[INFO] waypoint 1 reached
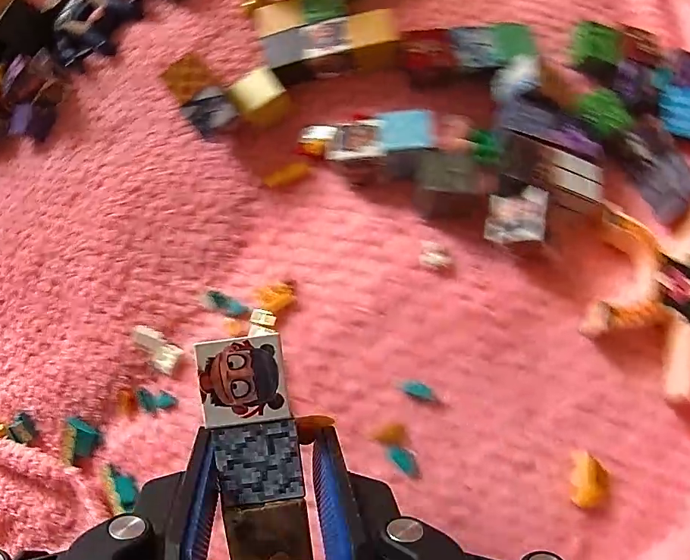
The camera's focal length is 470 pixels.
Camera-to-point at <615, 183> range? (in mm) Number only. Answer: 177
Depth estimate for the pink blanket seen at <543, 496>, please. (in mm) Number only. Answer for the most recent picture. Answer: 152
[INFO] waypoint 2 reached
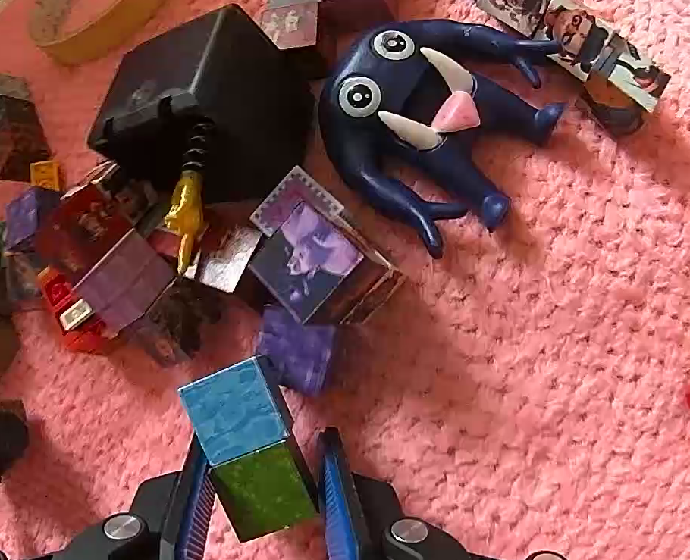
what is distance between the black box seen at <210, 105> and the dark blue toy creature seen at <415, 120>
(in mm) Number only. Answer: 55
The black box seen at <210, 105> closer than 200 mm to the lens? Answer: Yes
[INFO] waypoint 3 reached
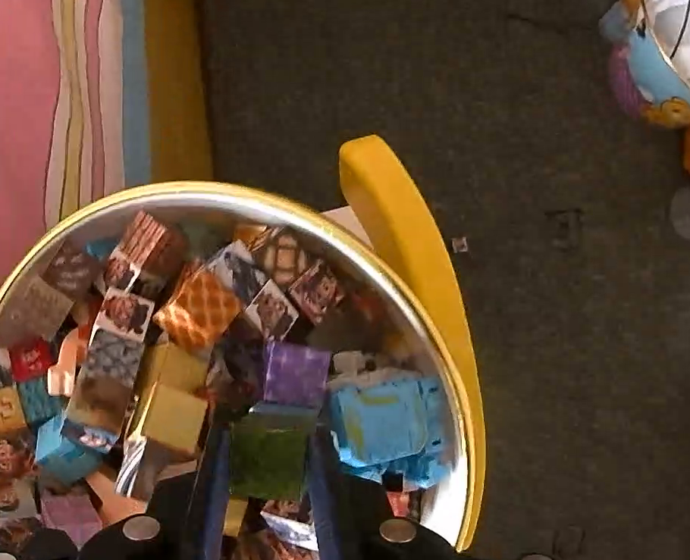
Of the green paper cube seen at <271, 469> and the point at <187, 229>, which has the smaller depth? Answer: green paper cube seen at <271, 469>
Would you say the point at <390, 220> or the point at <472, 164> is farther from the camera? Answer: point at <472, 164>
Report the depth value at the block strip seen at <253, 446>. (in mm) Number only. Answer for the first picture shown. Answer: 101
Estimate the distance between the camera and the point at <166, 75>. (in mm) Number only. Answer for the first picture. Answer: 188
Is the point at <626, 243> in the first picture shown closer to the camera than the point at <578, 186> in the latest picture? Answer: Yes
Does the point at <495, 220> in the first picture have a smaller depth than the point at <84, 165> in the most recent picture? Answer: Yes
